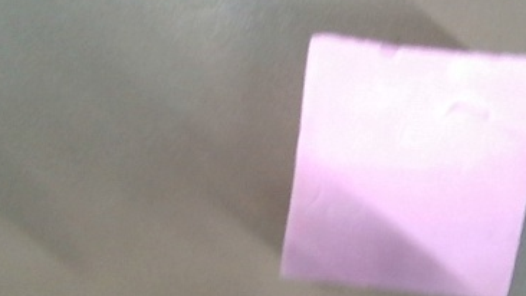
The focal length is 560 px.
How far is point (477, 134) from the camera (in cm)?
13.6
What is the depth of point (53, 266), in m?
0.22
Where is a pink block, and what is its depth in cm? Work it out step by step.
Location: (420, 141)
Edge pixels: (403, 291), (433, 50)
Size in the image = √((433 − 403)² + (291 − 50)²) = 243 px
Real size ≈ 6.2 cm
Depth = focal length × real size ÷ size in the image = 560 × 6.2 ÷ 243 = 14.3 cm
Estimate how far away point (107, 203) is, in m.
0.21
